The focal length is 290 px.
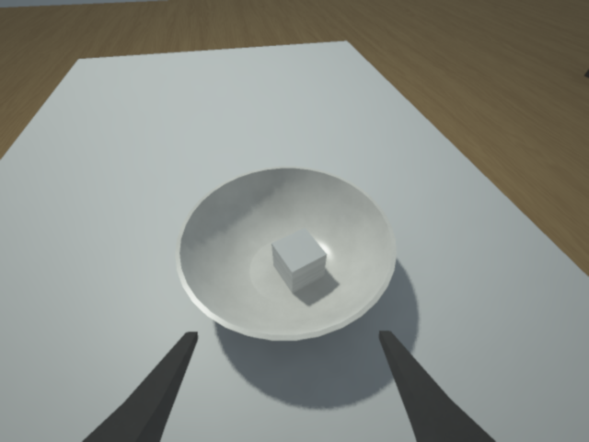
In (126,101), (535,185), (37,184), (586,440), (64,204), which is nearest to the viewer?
(586,440)

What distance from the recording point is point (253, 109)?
18.06 inches

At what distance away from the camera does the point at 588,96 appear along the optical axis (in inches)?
73.09

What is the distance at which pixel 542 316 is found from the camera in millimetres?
231

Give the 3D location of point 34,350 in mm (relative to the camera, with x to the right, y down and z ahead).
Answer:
(-189, 94, 213)

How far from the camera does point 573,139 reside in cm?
151.9

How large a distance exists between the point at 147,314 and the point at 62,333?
6.1cm

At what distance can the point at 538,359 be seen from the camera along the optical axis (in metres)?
0.209

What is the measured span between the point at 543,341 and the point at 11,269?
0.440 m

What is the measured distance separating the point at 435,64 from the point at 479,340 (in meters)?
2.526

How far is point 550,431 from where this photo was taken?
0.594 ft

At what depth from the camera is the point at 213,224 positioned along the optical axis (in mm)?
253

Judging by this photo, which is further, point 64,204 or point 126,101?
point 126,101

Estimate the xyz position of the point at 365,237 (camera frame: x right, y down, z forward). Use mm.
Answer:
(60, 14, 246)

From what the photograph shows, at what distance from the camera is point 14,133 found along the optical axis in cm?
154.0

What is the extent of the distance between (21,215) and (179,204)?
16.0cm

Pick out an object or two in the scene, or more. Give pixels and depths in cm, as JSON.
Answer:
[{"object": "bowl", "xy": [244, 262], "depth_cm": 25.9}, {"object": "cube", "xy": [298, 260], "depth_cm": 22.3}]

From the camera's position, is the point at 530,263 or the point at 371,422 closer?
the point at 371,422
